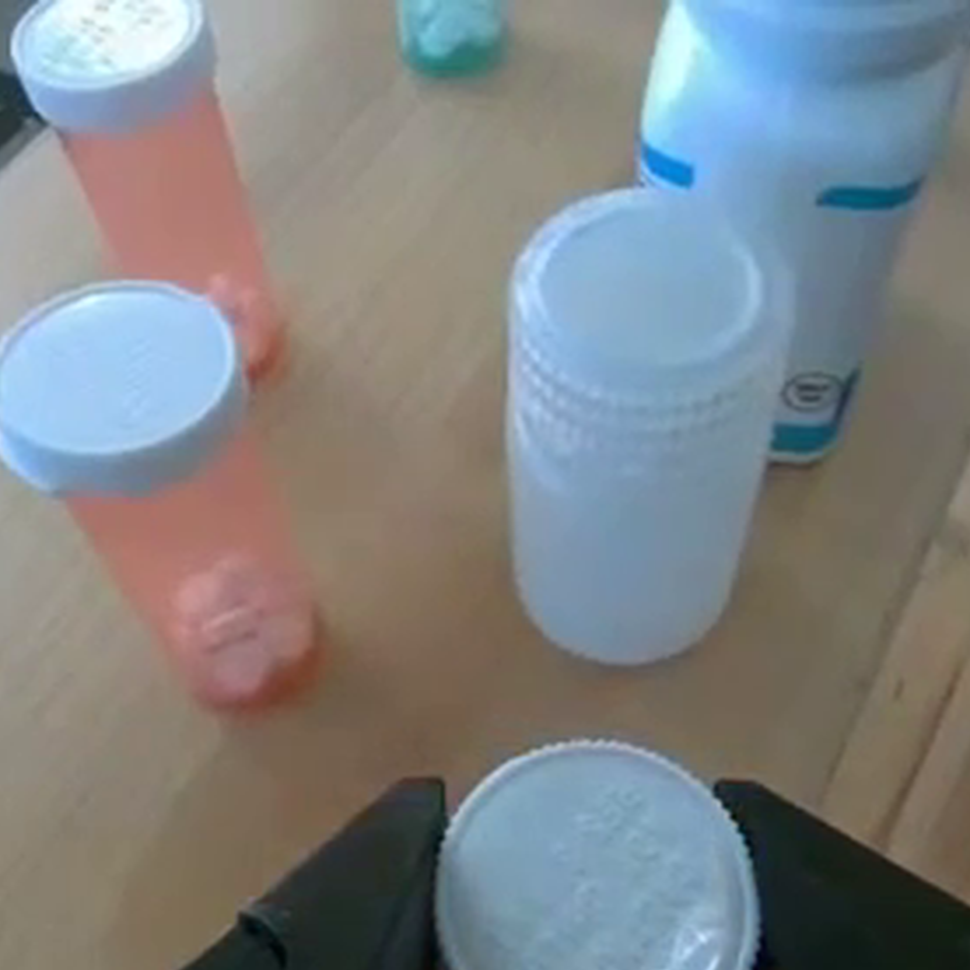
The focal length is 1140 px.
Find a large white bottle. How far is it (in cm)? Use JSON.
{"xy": [803, 92], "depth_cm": 13.2}
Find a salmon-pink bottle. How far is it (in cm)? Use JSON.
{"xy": [117, 379], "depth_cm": 12.2}
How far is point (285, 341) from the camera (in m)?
0.20
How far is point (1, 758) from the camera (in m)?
0.17
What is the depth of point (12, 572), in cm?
18.2
